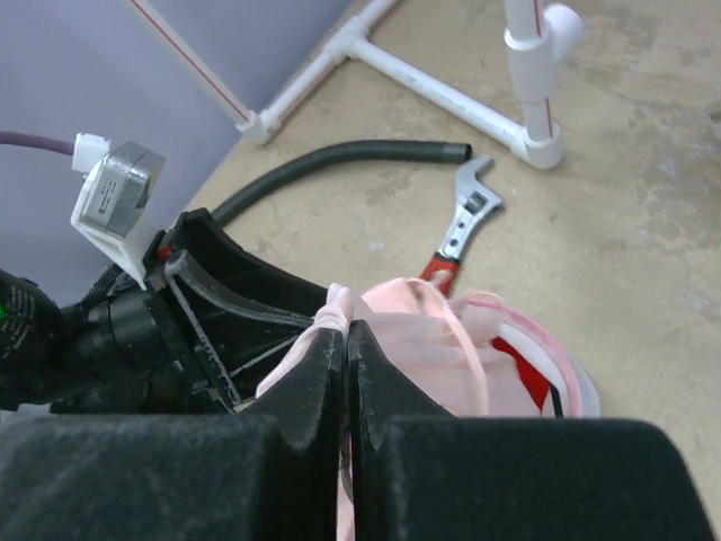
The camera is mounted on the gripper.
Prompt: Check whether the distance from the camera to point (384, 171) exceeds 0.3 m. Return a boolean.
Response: true

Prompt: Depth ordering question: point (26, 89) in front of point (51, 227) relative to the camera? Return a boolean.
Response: true

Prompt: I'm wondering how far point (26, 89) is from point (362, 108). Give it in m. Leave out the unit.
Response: 0.410

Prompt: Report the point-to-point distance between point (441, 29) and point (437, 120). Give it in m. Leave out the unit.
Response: 0.154

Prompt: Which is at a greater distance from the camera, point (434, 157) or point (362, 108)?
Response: point (362, 108)

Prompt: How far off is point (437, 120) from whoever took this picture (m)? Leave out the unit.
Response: 0.600

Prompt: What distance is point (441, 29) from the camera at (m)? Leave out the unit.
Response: 0.662

